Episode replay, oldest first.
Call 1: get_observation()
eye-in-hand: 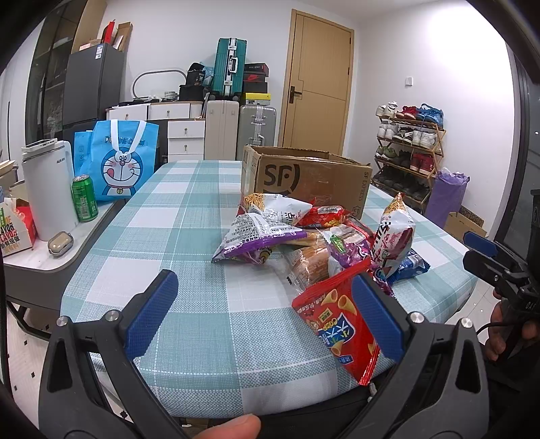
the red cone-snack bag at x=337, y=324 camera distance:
7 inches
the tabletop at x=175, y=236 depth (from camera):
14 inches
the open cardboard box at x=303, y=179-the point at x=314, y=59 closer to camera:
The open cardboard box at x=303, y=179
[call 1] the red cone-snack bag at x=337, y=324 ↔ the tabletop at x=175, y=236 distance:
12 inches
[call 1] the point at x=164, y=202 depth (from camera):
18 inches
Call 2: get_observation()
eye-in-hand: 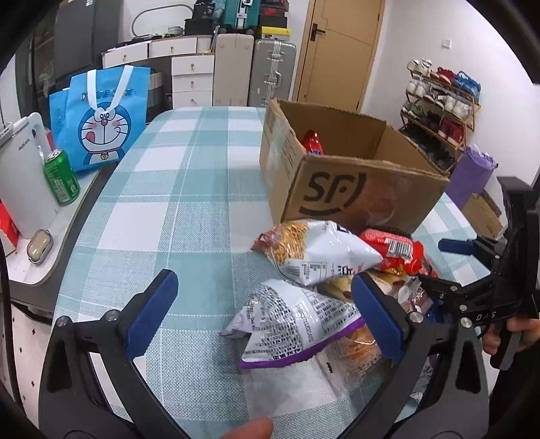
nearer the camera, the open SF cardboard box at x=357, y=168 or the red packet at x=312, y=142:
The open SF cardboard box
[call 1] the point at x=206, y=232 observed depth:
15 inches
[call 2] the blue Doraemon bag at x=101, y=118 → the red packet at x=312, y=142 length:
24 inches
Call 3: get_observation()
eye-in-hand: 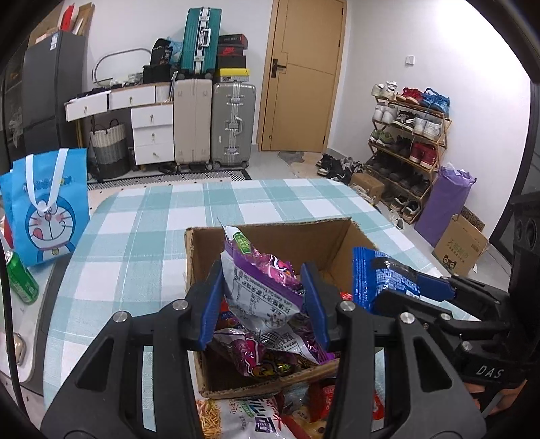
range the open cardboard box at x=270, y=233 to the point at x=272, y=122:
111 inches
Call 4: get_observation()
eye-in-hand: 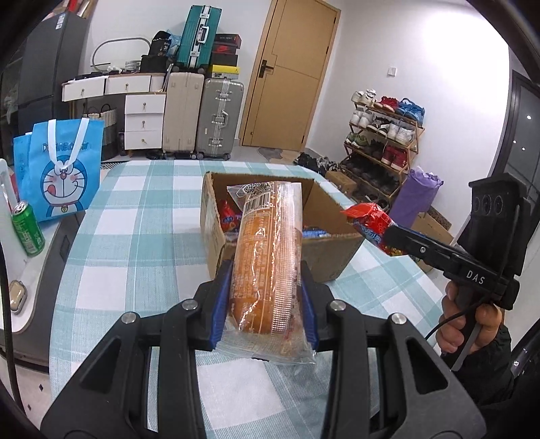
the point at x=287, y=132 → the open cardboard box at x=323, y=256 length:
128 inches
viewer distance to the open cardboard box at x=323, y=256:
13 inches
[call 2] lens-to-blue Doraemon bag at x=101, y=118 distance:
17 inches
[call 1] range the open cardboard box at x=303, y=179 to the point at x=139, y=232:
13 inches
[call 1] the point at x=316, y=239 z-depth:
11 inches
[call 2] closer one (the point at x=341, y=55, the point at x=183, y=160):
The point at x=183, y=160
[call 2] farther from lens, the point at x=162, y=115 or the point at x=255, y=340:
The point at x=162, y=115
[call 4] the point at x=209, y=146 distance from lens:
90 inches
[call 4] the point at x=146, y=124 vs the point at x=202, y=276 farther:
The point at x=146, y=124
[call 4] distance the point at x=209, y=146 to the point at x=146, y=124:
31 inches
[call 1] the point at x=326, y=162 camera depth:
15 inches
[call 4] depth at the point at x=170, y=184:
23 inches
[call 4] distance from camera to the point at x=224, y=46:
70 inches
